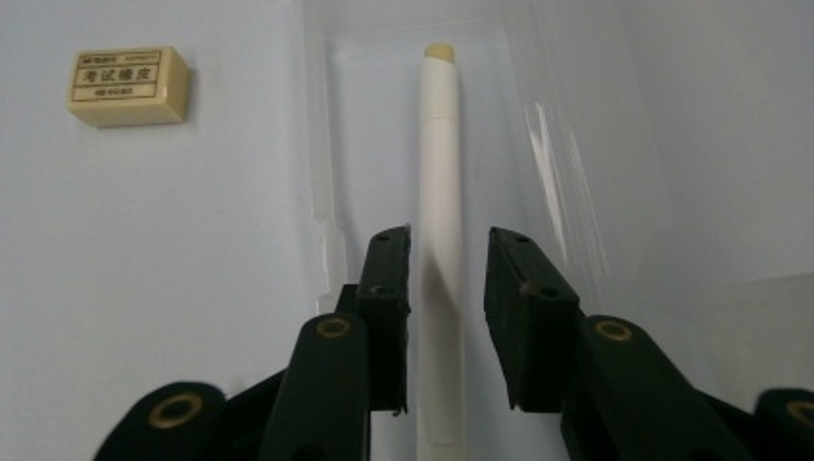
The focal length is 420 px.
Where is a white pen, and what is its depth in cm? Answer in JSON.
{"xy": [442, 398], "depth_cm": 9.8}
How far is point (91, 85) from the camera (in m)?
0.135
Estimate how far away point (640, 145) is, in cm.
13.8
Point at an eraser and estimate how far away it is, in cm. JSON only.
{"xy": [127, 81], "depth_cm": 13.5}
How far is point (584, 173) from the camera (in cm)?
13.6
